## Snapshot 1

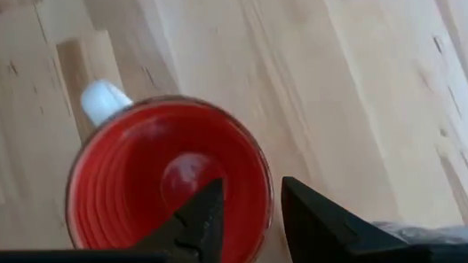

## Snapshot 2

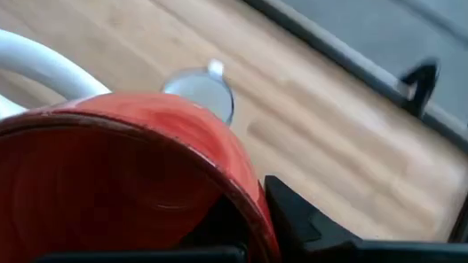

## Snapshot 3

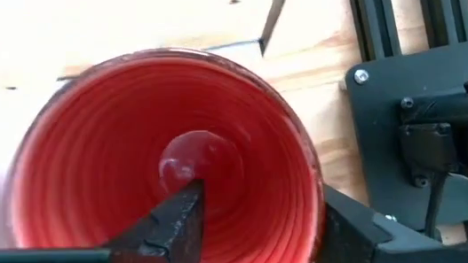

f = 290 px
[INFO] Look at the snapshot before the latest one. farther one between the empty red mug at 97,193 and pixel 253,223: The empty red mug at 97,193.
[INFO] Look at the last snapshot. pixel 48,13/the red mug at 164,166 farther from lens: Pixel 48,13.
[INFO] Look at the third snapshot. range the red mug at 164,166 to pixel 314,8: 18 cm.
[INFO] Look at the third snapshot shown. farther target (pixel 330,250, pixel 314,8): Pixel 314,8.
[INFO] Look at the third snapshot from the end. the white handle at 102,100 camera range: 14 cm.
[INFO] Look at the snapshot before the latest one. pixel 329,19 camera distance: 163 cm.
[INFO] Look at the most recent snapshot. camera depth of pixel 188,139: 14 cm.
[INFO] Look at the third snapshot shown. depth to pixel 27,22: 23 cm.
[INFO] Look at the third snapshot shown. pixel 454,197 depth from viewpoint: 21 cm.
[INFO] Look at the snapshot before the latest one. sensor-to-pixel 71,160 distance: 11 cm.
